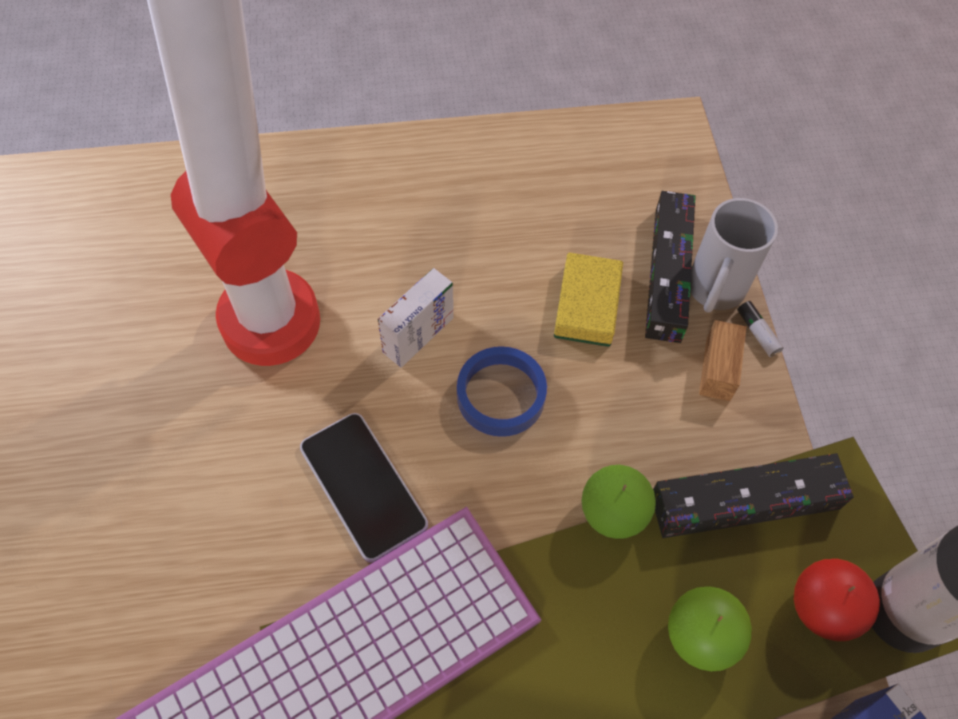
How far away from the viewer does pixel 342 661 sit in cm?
83.3

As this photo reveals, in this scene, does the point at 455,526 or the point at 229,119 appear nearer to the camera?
the point at 229,119

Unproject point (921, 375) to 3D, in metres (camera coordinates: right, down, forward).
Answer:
(0.887, 0.033, 1.843)

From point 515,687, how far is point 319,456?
0.295m

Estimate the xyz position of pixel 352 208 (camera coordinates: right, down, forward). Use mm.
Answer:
(-150, -178, 1091)

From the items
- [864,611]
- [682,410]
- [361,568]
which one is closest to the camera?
[864,611]

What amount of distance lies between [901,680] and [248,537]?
1.214 m

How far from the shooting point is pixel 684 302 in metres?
0.991

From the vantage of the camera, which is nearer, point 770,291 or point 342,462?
point 342,462

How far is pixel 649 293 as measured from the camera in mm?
1032

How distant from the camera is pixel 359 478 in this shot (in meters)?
0.923

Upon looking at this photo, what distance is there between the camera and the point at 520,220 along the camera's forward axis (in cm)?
108.7

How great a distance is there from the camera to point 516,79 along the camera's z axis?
2.205 m

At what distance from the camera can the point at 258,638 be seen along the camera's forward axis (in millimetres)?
841

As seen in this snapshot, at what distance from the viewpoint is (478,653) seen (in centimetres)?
83.8

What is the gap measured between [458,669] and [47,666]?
0.376m

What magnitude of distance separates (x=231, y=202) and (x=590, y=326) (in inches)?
15.75
